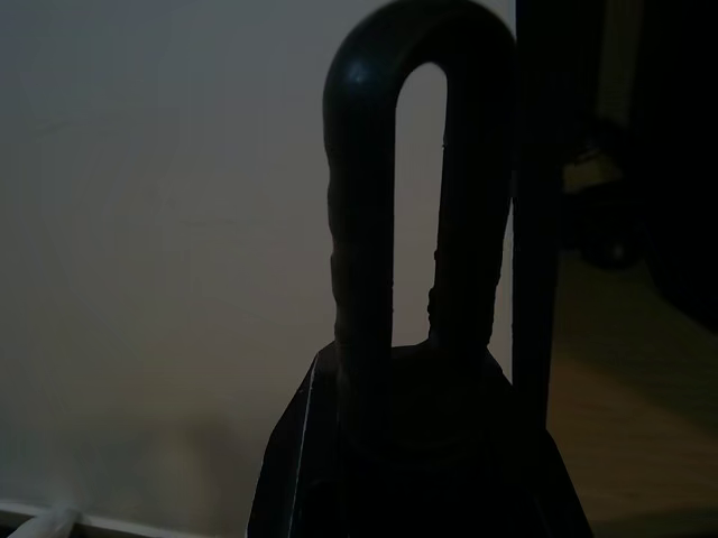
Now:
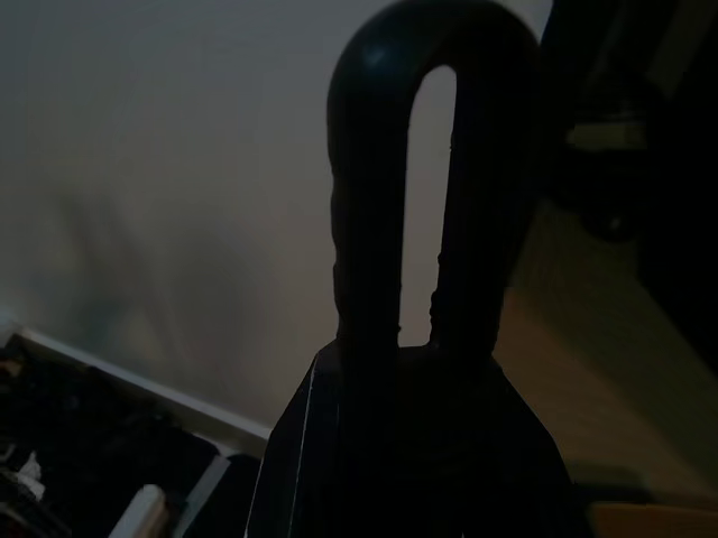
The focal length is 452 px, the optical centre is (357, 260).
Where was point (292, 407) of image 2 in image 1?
on the gripper
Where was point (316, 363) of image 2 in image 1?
on the gripper
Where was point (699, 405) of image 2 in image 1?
out of view
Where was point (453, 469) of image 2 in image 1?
on the gripper
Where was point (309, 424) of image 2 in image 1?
on the gripper
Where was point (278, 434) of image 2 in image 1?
on the gripper
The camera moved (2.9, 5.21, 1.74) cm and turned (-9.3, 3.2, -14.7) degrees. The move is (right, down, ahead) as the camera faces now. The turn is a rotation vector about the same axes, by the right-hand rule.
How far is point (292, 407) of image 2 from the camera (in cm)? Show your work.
Same point in image 1: it moves with the camera, so can't triangulate
Depth by eye ≈ 7.4 cm
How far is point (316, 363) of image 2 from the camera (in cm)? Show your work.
Same point in image 1: it moves with the camera, so can't triangulate
Depth by eye ≈ 7.8 cm
